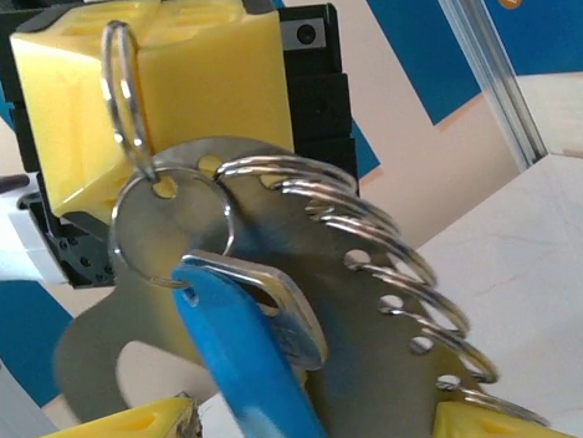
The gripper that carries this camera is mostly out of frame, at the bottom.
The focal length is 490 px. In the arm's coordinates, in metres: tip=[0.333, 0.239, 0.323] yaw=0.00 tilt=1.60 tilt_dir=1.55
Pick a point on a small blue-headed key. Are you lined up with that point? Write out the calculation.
Small blue-headed key: pixel (256, 378)
Where the gripper would land if lowered straight down: (316, 422)
Offset right in the picture ≈ 0.000 m
Offset up in the picture ≈ -0.008 m (measured parallel to the ground, though from here the point appears above the landing spot)
Picture right, in the arm's axes = (cos(yaw), sin(yaw)) = (cos(0.00), sin(0.00)) = (1.000, 0.000)
Picture up, in the arm's axes = (-sin(yaw), cos(yaw)) = (0.000, 1.000)
Move = offset right * picture right + offset up * picture up = 0.000 * (1.000, 0.000) + (-0.008) * (0.000, 1.000) = (0.000, -0.008) m
Goal = tip + move = (0.333, 0.239) + (0.000, -0.008) = (0.333, 0.231) m
Length of the move = sqrt(0.000^2 + (-0.008)^2) = 0.008 m
Lined up (within 0.02 m)? 0.008 < 0.02, so yes
